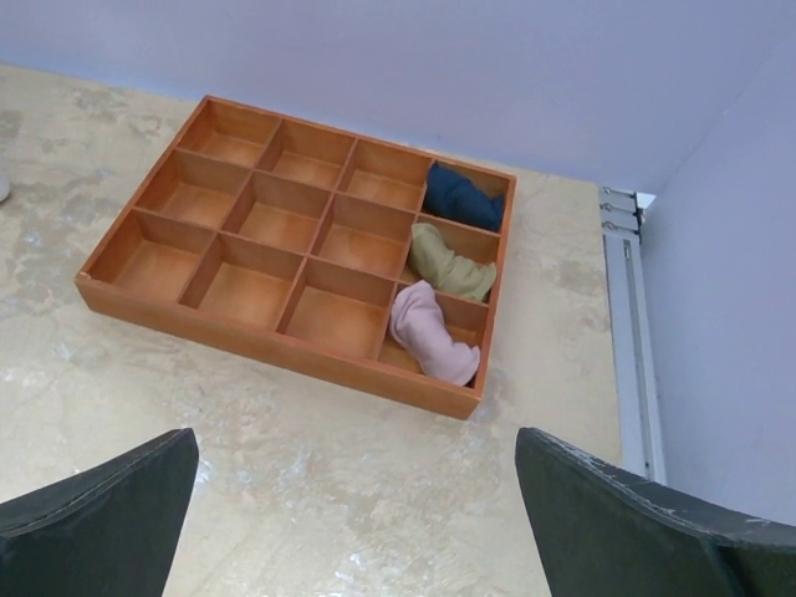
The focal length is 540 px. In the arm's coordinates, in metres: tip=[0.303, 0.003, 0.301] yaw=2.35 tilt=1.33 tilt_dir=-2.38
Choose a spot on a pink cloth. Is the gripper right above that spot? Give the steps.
Pink cloth: at (447, 357)
Where the gripper would land: (321, 582)
Error right in the picture: about 0.096 m
Error up in the picture: about 0.163 m
Picture right, in the arm's axes = (cos(yaw), sin(yaw)) = (cos(2.35), sin(2.35)) = (-0.703, 0.711)
Picture up, in the arm's axes = (-sin(yaw), cos(yaw)) = (-0.711, -0.703)
Move = error right * picture right + error up * picture up = 0.096 * (-0.703, 0.711) + 0.163 * (-0.711, -0.703) = (-0.183, -0.046) m
New position = tip + move = (0.303, 0.003) + (-0.183, -0.046) = (0.120, -0.043) m
Distance to move = sqrt((-0.183)^2 + (-0.046)^2) = 0.189 m
Lined up (within 0.02 m)? 0.189 >= 0.02, so no
